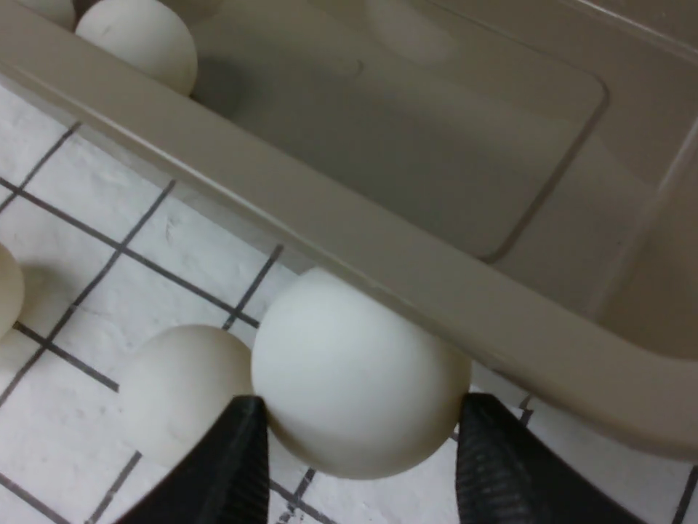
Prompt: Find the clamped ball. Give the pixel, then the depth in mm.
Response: 363,371, 107 mm

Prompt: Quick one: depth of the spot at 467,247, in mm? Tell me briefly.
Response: Estimated at 224 mm.

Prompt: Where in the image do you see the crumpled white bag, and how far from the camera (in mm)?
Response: I can't tell, because I don't see any crumpled white bag.

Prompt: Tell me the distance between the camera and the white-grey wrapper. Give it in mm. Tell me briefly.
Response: I don't see any white-grey wrapper in this image.

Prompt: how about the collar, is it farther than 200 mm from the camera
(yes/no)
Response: I don't see any collar in this image.

